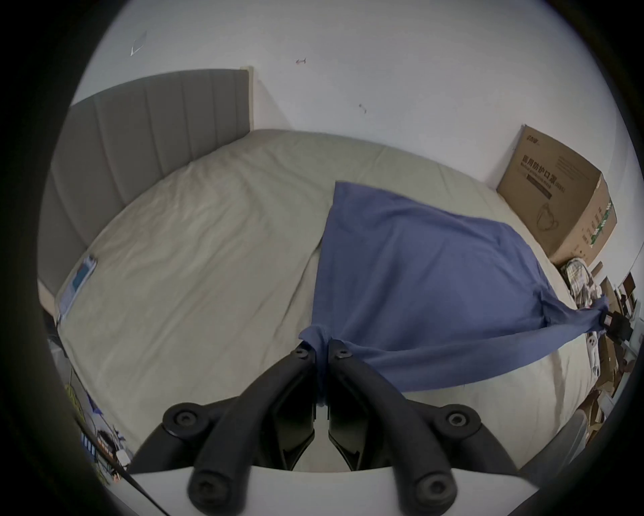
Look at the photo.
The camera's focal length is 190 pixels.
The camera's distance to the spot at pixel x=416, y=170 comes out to 613mm.
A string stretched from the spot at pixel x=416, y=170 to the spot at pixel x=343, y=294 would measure 636mm.
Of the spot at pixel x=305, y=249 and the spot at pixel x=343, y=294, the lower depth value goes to the spot at pixel x=343, y=294.
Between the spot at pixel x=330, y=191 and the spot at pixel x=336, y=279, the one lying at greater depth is the spot at pixel x=330, y=191.
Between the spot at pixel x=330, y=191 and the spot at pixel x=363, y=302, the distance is 266mm.
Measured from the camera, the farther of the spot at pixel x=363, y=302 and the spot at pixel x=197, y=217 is the spot at pixel x=197, y=217.
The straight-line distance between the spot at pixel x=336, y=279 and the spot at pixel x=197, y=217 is 280mm.
